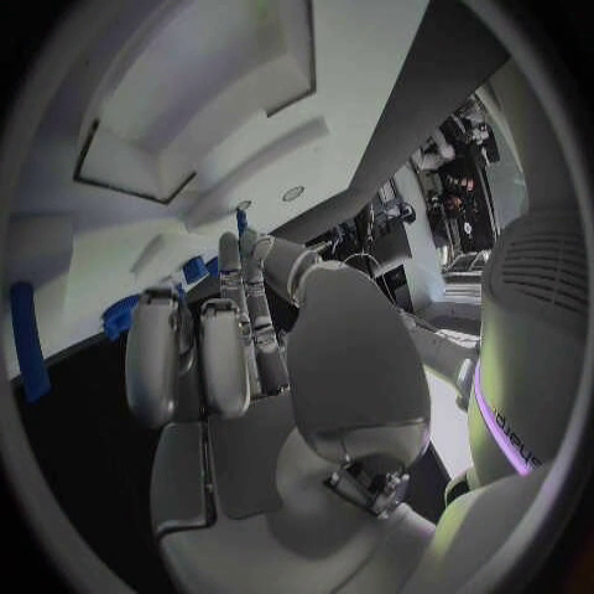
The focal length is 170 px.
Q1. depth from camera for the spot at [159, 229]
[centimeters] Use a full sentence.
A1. The range from the camera to the spot at [159, 229] is 8.6 cm.

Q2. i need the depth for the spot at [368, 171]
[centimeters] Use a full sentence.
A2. The estimated depth of the spot at [368, 171] from the camera is 19.4 cm.

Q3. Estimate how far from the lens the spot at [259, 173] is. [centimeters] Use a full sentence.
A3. In camera coordinates, the spot at [259, 173] has a depth of 9.0 cm.

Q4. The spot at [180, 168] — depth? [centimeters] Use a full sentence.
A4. The camera sees the spot at [180, 168] at a depth of 4.3 cm.

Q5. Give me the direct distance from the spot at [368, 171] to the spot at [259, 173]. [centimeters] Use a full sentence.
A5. The distance from the spot at [368, 171] to the spot at [259, 173] is 18.2 cm.

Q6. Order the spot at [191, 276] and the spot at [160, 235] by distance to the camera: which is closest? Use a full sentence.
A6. In the depth comparison of the spot at [191, 276] and the spot at [160, 235], the closer one is the spot at [160, 235].

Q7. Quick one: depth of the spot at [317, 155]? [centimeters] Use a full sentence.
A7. The distance between the camera and the spot at [317, 155] comes out to 10.6 cm.

